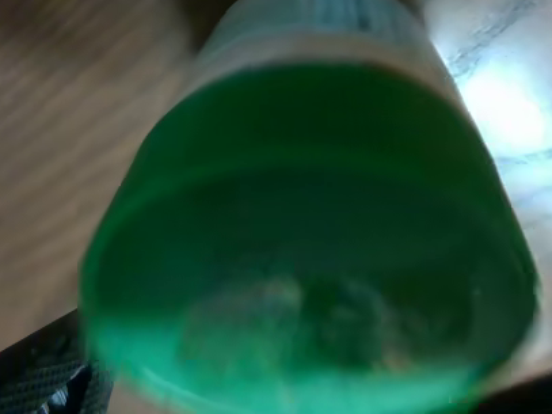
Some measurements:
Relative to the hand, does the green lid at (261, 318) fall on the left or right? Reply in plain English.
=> The side of the gripper that the green lid at (261, 318) is on is the left.
